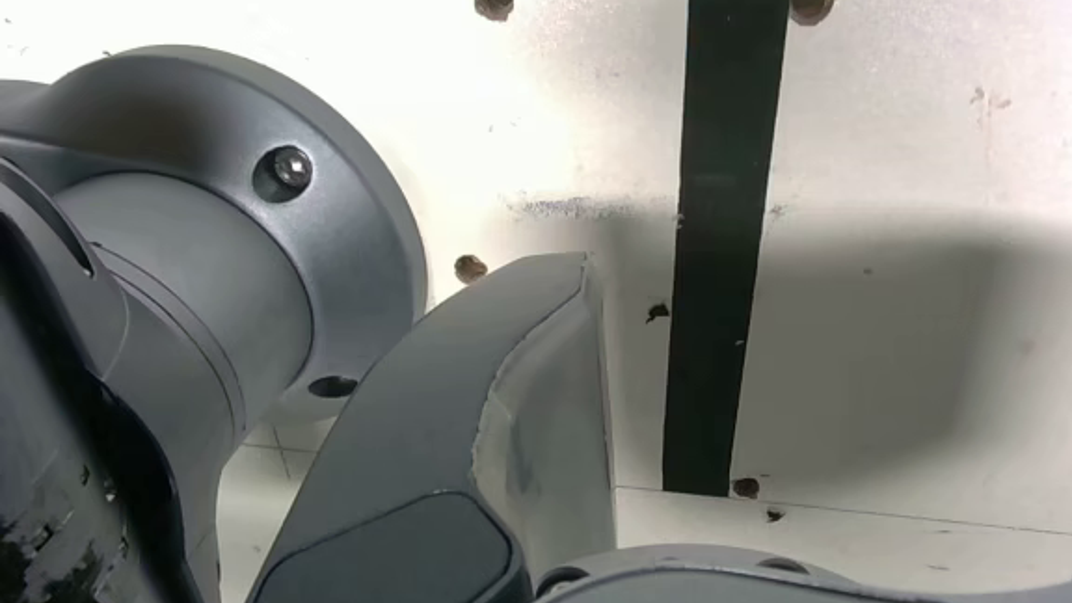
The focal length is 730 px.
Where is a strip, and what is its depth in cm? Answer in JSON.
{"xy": [728, 214], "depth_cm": 17.1}
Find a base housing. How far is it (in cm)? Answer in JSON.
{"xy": [203, 270], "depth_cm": 14.7}
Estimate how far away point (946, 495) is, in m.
0.209
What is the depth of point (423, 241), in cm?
18.7
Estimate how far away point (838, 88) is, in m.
0.152
